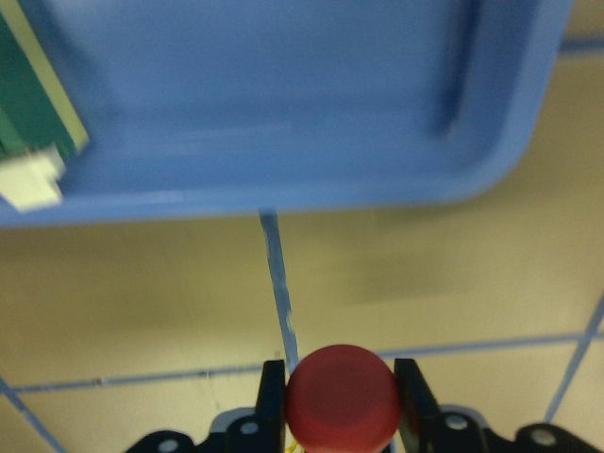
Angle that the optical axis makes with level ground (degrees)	53
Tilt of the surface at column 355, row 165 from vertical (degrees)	21
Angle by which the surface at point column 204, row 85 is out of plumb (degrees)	89
